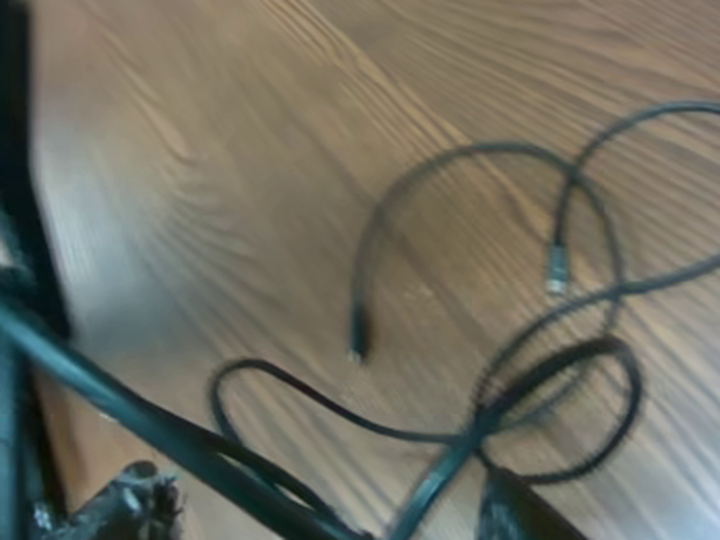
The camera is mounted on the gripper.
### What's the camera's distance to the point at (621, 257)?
Maybe 37.4 cm.

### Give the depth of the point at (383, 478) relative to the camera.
About 37.6 cm from the camera.

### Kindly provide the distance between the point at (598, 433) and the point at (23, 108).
It comes to 31.8 cm.

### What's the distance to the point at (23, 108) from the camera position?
It's 8.9 cm away.

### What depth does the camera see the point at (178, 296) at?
Roughly 50.0 cm.

